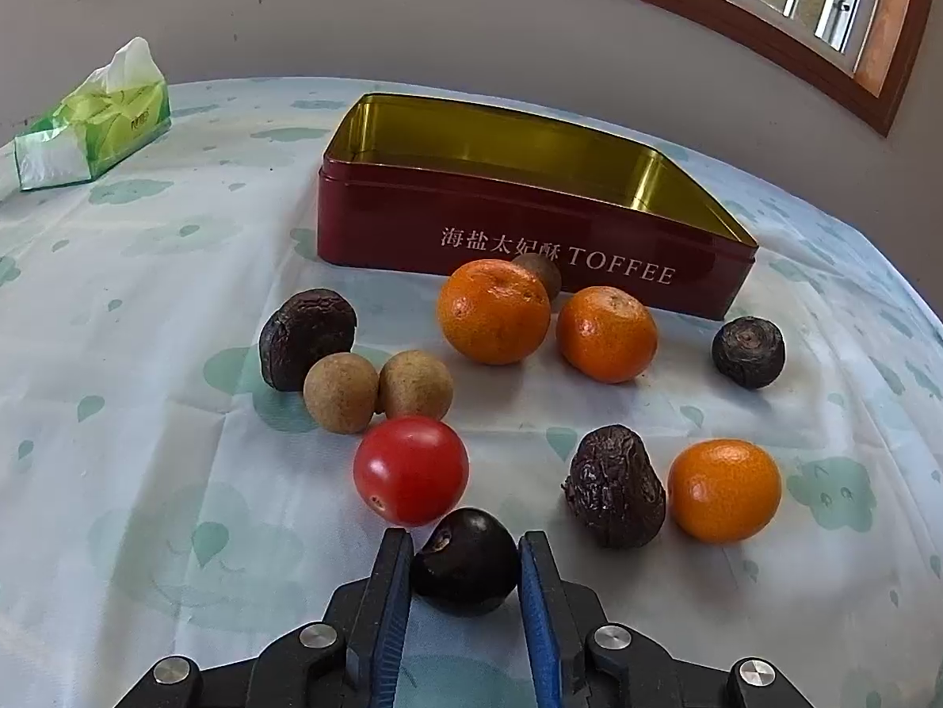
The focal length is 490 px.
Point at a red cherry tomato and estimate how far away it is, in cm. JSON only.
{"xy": [410, 465], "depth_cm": 12.2}
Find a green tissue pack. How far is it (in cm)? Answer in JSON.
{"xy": [119, 107], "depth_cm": 26.3}
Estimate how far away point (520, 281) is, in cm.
17.3
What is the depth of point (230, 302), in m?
0.188
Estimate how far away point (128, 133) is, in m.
0.280
